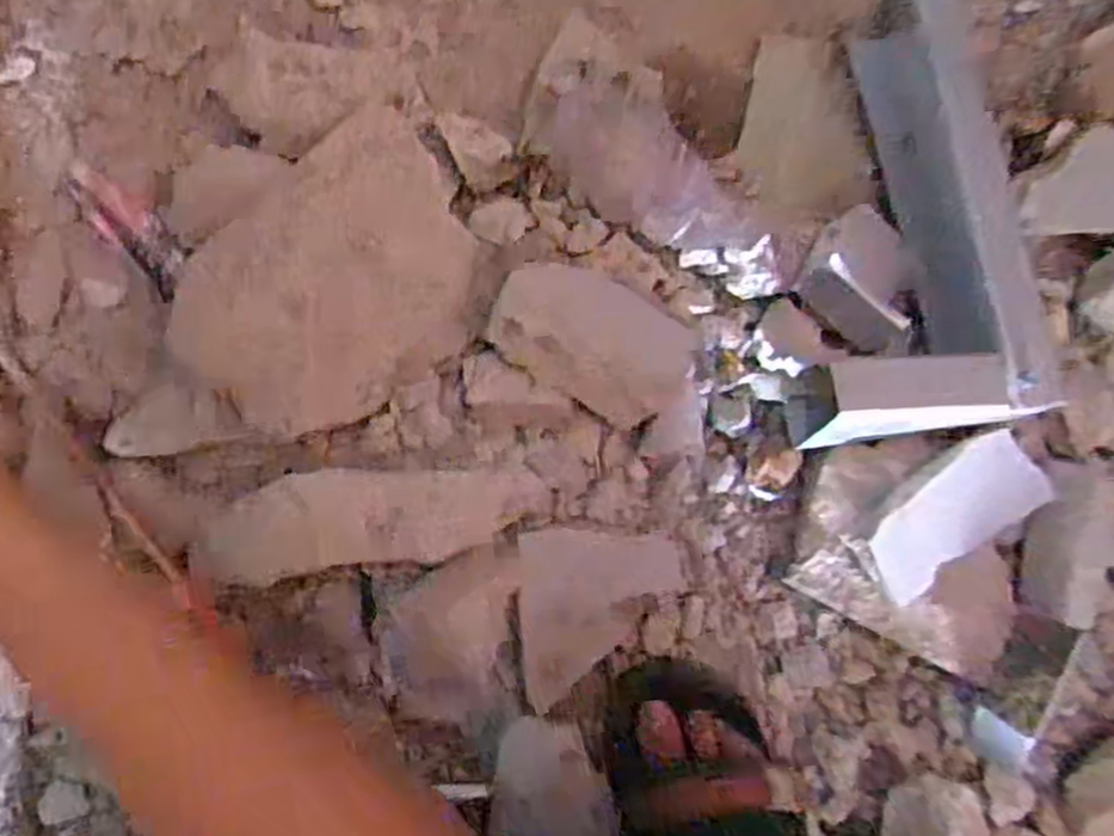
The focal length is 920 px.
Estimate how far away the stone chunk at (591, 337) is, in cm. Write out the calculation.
Edges: (502, 285), (682, 394)
Actual size ≈ 13.1 cm
Apparent size = sqrt((682 - 502)^2 + (394 - 285)^2) = 210 px
Depth = focal length * actual size / apparent size = 920 * 13.1 / 210 = 57.4 cm
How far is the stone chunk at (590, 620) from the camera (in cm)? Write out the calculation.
Edges: (547, 527), (547, 712)
Actual size ≈ 12.1 cm
Apparent size = 712 - 527 = 185 px
Depth = focal length * actual size / apparent size = 920 * 12.1 / 185 = 60.2 cm
